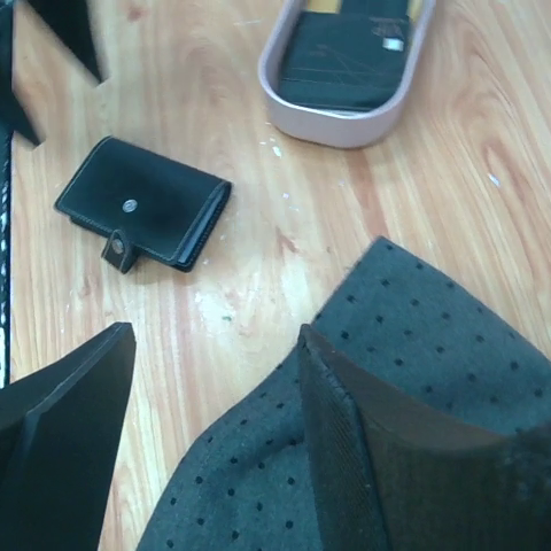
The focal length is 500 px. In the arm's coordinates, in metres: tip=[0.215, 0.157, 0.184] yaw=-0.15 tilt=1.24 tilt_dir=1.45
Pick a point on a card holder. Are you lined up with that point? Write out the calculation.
Card holder: at (147, 201)
Spot straight below the gripper: (248, 401)
Offset right in the picture ≈ -0.068 m
Offset up in the picture ≈ 0.135 m
Picture right, in the arm's axes = (cos(yaw), sin(yaw)) = (cos(-0.15), sin(-0.15)) = (0.989, -0.149)
Picture up, in the arm's axes = (-sin(yaw), cos(yaw)) = (0.149, 0.989)
Move = offset right * picture right + offset up * picture up = -0.068 * (0.989, -0.149) + 0.135 * (0.149, 0.989) = (-0.047, 0.144) m
Goal = tip + move = (0.215, 0.157) + (-0.047, 0.144) = (0.168, 0.301) m
Length of the move = sqrt((-0.047)^2 + 0.144^2) = 0.151 m
Lined up (within 0.02 m)? 0.151 >= 0.02, so no
